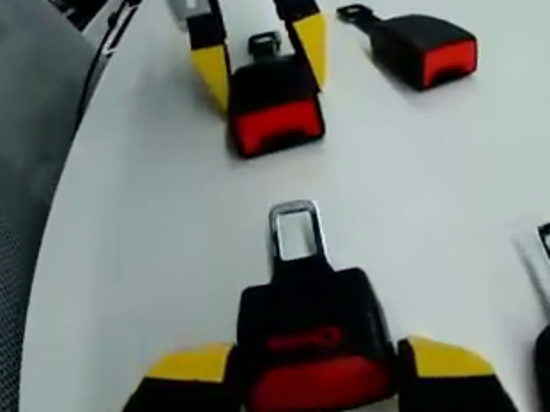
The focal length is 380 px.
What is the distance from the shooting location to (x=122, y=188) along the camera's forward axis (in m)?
0.221

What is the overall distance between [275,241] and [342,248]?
30 mm

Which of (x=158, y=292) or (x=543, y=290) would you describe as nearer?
(x=543, y=290)

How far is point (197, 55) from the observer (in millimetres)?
217

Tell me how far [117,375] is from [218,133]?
0.508 ft

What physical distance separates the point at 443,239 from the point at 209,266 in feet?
0.346

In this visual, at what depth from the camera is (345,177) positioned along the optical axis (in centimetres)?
18.6

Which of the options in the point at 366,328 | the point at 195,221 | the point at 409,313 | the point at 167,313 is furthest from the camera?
the point at 195,221

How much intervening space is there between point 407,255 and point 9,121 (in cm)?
30.8

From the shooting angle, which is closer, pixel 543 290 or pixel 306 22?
pixel 543 290

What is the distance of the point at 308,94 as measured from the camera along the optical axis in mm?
193

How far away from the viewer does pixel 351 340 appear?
10.8 cm

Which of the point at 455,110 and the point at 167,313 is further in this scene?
the point at 455,110

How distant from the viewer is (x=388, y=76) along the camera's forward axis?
0.770 ft

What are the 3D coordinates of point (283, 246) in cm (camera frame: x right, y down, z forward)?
(0.4, 1.8, 16.5)

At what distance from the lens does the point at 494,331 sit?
0.119 m

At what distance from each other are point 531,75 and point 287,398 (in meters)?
0.253

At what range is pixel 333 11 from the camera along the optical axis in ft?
1.066

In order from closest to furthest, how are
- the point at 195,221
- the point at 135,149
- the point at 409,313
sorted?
the point at 409,313 → the point at 195,221 → the point at 135,149

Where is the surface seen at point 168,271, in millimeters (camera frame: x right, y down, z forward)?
(-51, 32, 173)

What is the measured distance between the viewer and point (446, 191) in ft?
0.542

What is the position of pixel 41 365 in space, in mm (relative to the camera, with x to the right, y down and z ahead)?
(-120, 82, 151)

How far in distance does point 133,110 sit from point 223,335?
0.209 m
